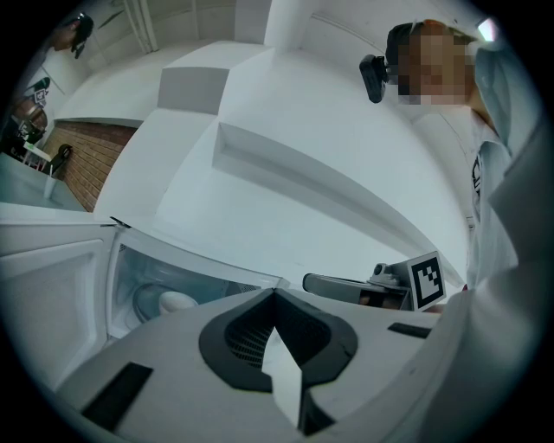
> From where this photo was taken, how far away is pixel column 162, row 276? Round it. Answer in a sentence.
Pixel column 162, row 276 is at a depth of 34 cm.
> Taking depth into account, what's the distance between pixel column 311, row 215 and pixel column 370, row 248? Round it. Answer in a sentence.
Going straight from pixel column 311, row 215 to pixel column 370, row 248 covers 45 cm.
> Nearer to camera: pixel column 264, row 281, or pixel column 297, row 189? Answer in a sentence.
Of pixel column 264, row 281 and pixel column 297, row 189, the lower depth value goes to pixel column 264, row 281.
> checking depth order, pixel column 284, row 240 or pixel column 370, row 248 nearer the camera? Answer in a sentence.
Depth-wise, of pixel column 284, row 240 and pixel column 370, row 248, the nearer is pixel column 284, row 240.
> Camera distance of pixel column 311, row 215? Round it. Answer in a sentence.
From the viewpoint of this photo, pixel column 311, row 215 is 64 cm away.
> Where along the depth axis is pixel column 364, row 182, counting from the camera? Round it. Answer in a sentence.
From the look of it, pixel column 364, row 182 is 55 cm from the camera.
